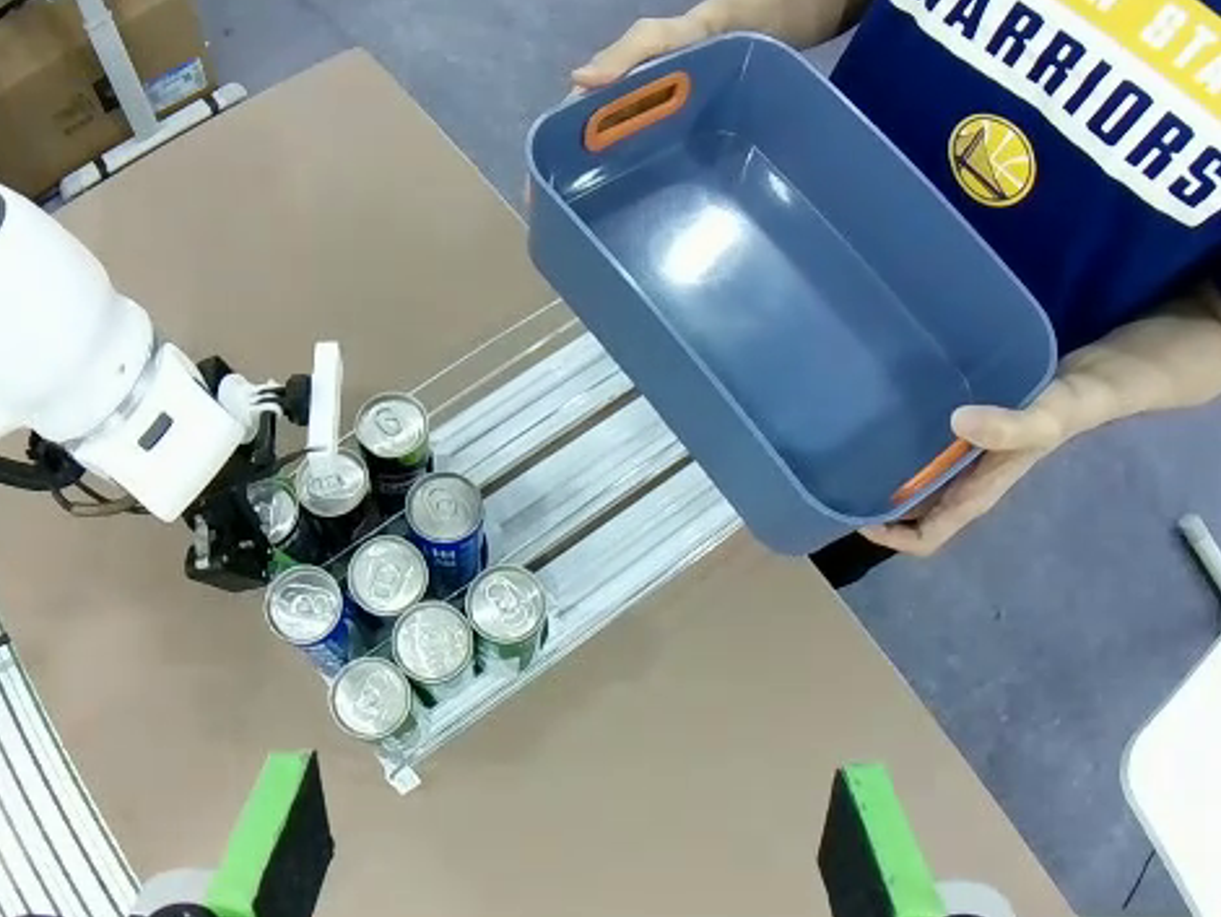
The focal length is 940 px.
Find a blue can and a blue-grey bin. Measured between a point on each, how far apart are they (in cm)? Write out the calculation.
Blue can: at (442, 505), depth ≈ 61.4 cm
Blue-grey bin: at (801, 305), depth ≈ 57.3 cm
Difference in the image plane ≈ 26.4 cm
Depth difference = 61.4 - 57.3 = 4.1 cm
Distance = sqrt(difference in the image plane^2 + depth difference^2) = sqrt(26.4^2 + 4.1^2) = 26.7 cm
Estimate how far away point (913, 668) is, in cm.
165.4
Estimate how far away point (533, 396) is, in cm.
79.3
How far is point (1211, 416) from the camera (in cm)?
187.1
